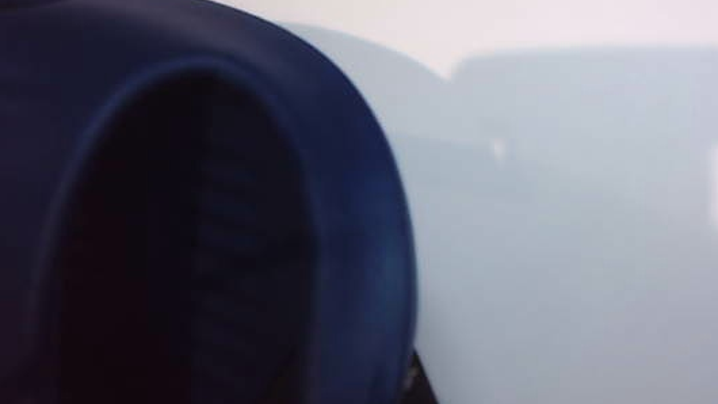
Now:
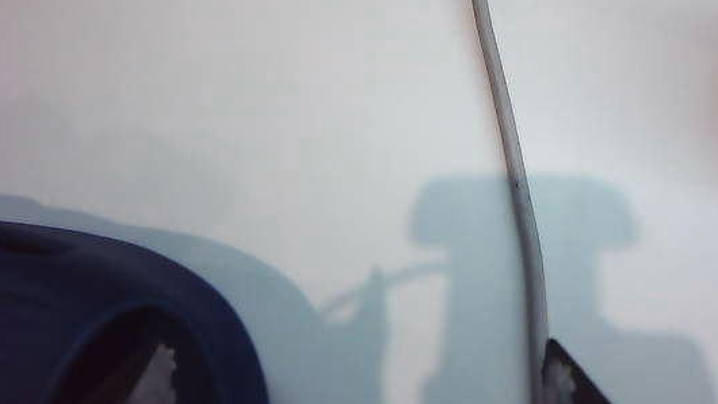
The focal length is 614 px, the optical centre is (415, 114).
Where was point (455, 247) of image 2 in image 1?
out of view
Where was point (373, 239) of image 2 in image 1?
[598, 95]
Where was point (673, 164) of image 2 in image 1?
out of view
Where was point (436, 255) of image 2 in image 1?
[701, 139]
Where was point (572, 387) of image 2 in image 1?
on the gripper
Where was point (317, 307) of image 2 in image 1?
[499, 174]
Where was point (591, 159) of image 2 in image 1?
out of view
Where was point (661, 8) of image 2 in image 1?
out of view
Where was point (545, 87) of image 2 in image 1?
out of view
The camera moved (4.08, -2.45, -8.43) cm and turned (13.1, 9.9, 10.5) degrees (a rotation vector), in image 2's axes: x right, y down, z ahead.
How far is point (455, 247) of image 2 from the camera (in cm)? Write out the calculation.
Same point in image 1: out of view, so can't triangulate
Depth ≈ 25.1 cm
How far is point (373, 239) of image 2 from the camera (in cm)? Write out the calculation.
Same point in image 1: (598, 95)
Lens distortion: small
With the camera's turn undone = (598, 95) rotated by (-13.1, -9.9, -10.5) degrees = (495, 212)
Disparity in x = 495 - 373 = 122 px
Pixels from centre = 495 - 415 = 80 px
Depth = (focal length · move right - pixels from centre · move ahead) / disparity = (614 · 4.08 - 80 · (-8.43)) / 122 = (2505.12 - (-674.4)) / 122 = 3179.52 / 122 = 26.1 cm
